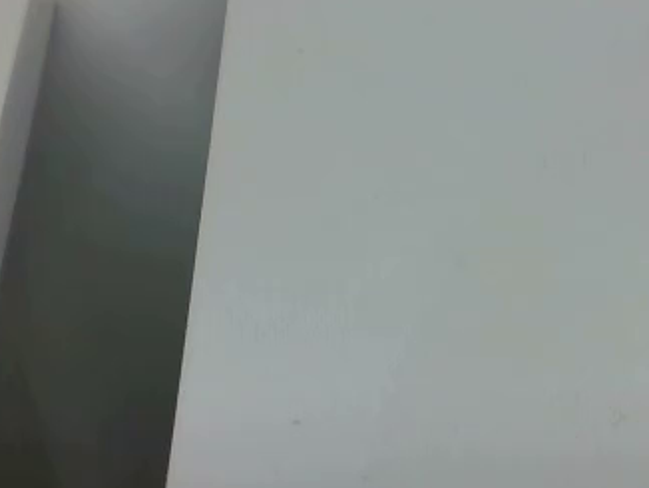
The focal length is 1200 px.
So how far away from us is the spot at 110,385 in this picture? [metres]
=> 0.750 metres.
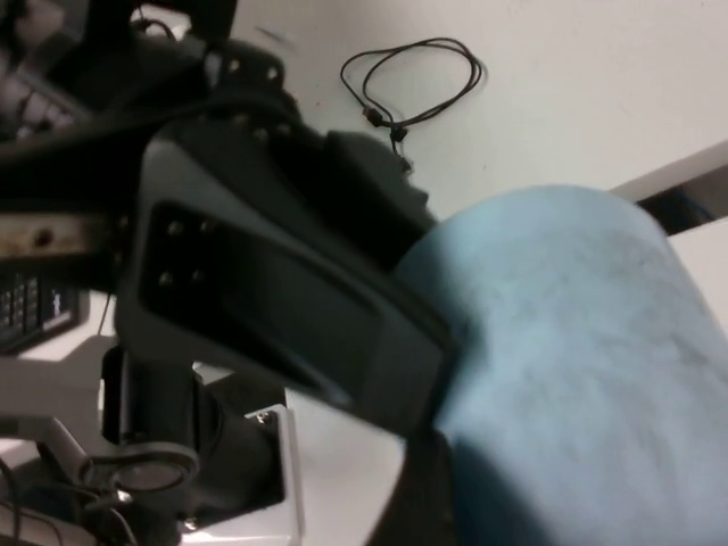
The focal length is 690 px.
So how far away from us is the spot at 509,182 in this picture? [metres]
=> 0.659 metres.
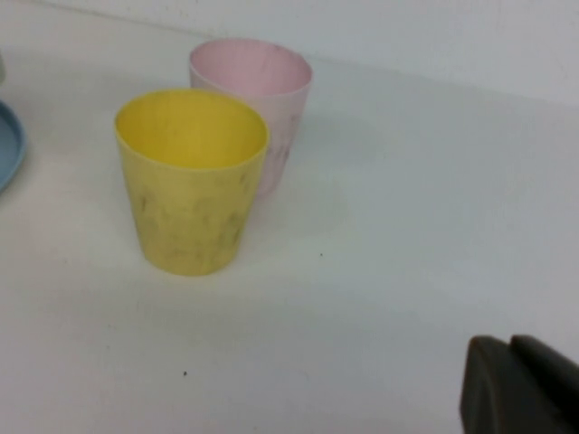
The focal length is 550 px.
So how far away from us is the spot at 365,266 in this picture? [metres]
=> 0.339 metres.
